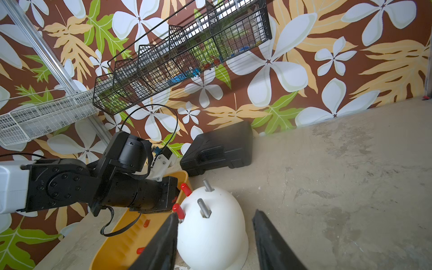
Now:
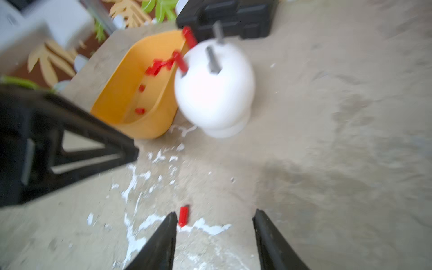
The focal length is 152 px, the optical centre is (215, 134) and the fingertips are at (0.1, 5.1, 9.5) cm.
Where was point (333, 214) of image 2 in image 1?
out of view
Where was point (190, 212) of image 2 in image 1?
out of view
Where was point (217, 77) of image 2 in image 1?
[208, 220]
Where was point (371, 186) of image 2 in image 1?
out of view
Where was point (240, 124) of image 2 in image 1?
[239, 262]
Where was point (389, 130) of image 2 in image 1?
[380, 243]
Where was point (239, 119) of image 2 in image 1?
[235, 257]
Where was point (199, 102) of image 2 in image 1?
[195, 245]
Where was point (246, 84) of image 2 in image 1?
[235, 221]
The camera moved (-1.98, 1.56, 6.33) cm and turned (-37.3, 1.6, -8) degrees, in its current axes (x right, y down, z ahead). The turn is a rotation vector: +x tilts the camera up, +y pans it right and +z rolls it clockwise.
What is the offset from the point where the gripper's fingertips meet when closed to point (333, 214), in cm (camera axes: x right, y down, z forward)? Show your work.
Same point in image 1: out of view, so can't triangulate
Depth by eye ≈ 17.2 cm
Right of the camera ≈ 13.5 cm
Down from the camera ≈ 8.5 cm
From the fingertips = (right, down, depth) - fingertips = (13.5, 8.5, 17.2) - (0.1, 5.1, 9.5) = (13.4, 3.4, 7.7) cm
Between the fingers? no
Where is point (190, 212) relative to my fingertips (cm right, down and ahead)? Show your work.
Same point in image 1: out of view, so can't triangulate
Depth by eye ≈ 21.9 cm
Right of the camera ≈ -3.5 cm
Down from the camera ≈ 10.4 cm
From the fingertips = (right, down, depth) - fingertips = (-3.5, 10.4, 21.9) - (0.1, 5.1, 9.5) = (-3.6, 5.3, 12.4) cm
Between the fingers? no
